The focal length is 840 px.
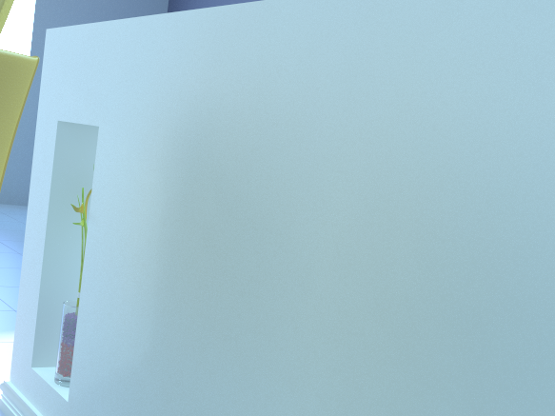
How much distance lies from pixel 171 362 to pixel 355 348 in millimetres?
409

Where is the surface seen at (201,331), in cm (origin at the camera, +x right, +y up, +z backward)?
(-10, -16, -111)

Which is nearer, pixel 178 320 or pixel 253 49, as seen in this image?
pixel 253 49

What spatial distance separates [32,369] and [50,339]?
7cm

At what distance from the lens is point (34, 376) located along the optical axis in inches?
65.2

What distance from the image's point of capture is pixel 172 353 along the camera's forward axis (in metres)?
1.18

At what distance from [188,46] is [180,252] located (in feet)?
0.96

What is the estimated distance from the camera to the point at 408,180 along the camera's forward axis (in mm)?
802

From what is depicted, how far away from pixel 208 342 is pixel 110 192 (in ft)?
1.35

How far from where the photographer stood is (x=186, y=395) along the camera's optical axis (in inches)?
44.7

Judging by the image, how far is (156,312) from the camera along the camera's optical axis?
123cm

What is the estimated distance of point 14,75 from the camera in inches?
42.7

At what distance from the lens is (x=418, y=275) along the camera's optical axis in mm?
780

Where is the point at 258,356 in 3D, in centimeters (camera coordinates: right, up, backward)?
(-2, -18, -99)

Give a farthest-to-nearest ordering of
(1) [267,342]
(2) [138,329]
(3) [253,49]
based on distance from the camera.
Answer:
(2) [138,329] → (3) [253,49] → (1) [267,342]

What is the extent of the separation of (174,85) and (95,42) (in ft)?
1.12

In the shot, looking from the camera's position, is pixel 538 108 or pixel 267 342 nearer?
pixel 538 108

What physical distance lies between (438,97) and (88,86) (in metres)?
0.90

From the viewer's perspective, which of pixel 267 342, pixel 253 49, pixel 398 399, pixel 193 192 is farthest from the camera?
pixel 193 192

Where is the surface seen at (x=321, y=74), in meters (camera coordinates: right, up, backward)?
(0.05, 0.15, -0.93)

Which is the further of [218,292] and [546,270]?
[218,292]

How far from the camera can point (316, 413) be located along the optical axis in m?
0.89

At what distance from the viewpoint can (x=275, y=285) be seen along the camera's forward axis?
0.98 metres
